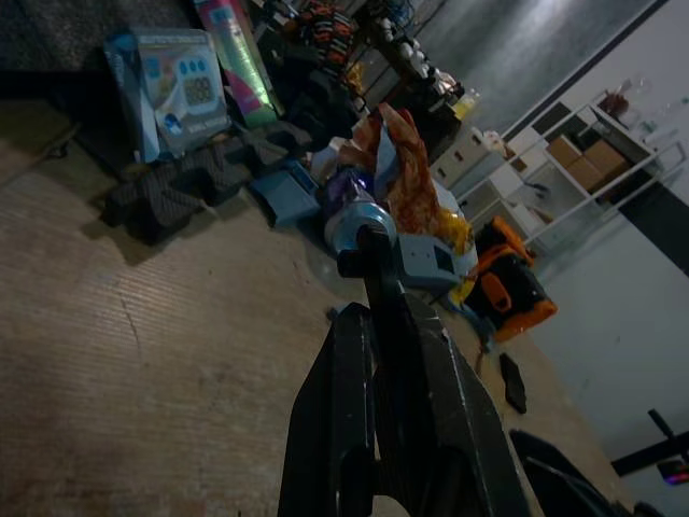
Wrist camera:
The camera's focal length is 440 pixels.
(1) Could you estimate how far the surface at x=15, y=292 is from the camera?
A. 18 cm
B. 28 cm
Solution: A
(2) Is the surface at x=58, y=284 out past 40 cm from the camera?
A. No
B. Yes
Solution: A
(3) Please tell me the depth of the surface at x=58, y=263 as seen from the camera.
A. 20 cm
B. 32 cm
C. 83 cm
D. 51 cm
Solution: A
